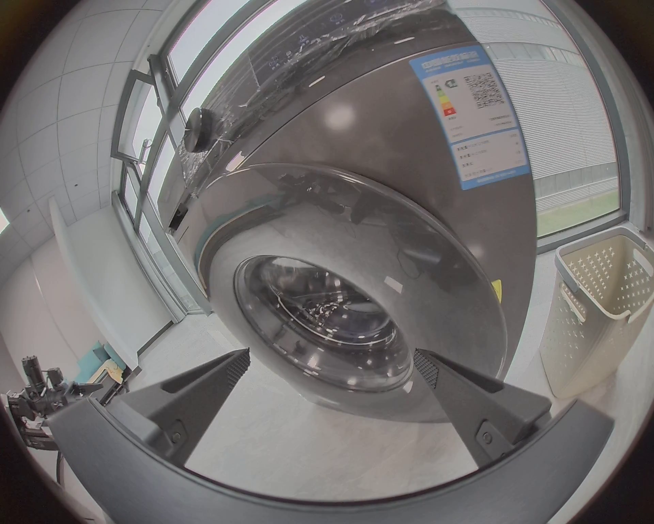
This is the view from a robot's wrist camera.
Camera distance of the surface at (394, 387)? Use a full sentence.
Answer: The distance from the camera to the surface at (394, 387) is 11.2 in.
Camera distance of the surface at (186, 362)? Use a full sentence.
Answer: The distance from the camera to the surface at (186, 362) is 49.1 in.
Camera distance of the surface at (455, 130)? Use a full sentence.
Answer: The distance from the camera to the surface at (455, 130) is 3.7 in.
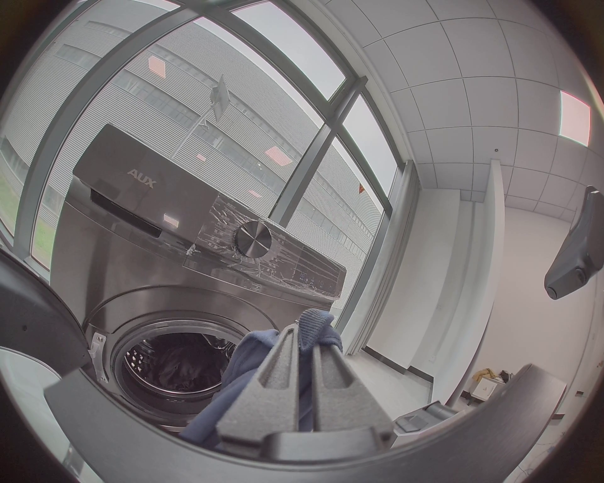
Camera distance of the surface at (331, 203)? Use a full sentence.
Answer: The distance from the camera to the surface at (331, 203) is 55.1 in.
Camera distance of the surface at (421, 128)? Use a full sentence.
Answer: The distance from the camera to the surface at (421, 128) is 56.0 in.
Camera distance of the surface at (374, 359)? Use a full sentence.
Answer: The distance from the camera to the surface at (374, 359) is 72.6 in.
